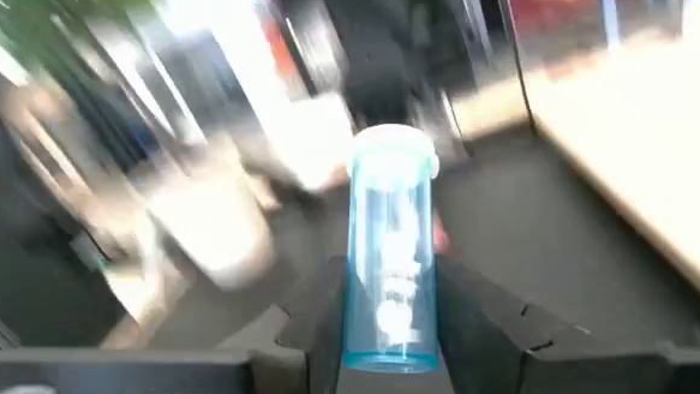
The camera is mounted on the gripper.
Query: Tell me if point [340, 333] is beyond 0.2 meters from the camera.
Result: No.
Query: Checking: how far is the light blue medicine bottle located at [390, 255] from point [509, 123], in m? No need to be exact.
Result: Roughly 0.44 meters.
Query: Next, the distance between point [340, 333] and point [600, 173]. Measure in m. No need to be exact.
Result: Roughly 0.26 meters.
Query: Which of the light blue medicine bottle located at [390, 255] or point [509, 123] is the shorter distance from the camera?
Result: The light blue medicine bottle located at [390, 255].
